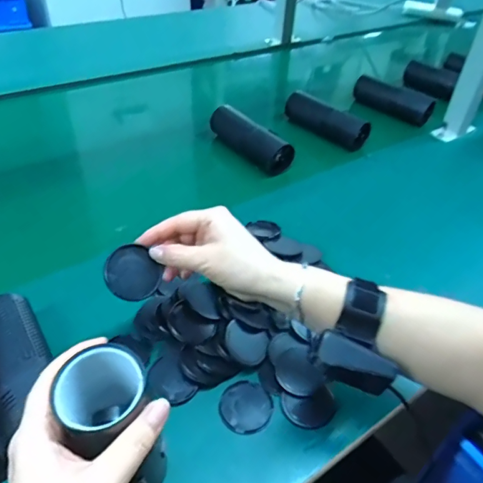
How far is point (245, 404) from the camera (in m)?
0.424
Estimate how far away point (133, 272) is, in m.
0.394
